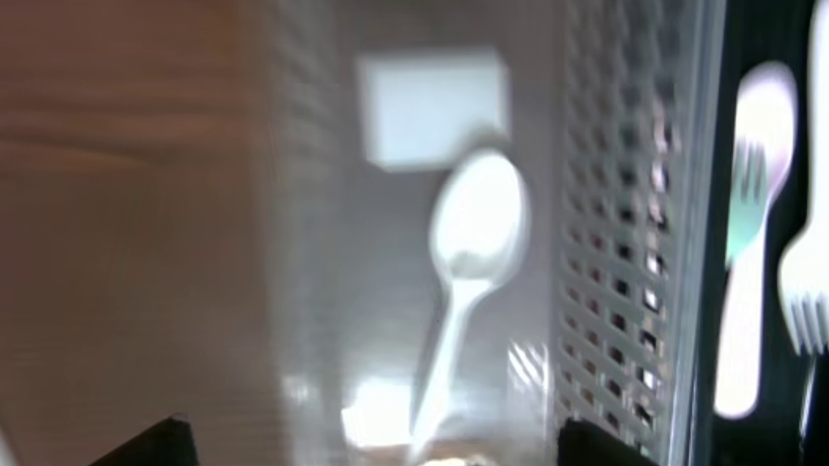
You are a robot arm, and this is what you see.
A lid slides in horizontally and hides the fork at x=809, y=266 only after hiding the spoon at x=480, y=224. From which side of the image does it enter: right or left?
Left
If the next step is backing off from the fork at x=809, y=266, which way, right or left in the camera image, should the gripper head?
Left
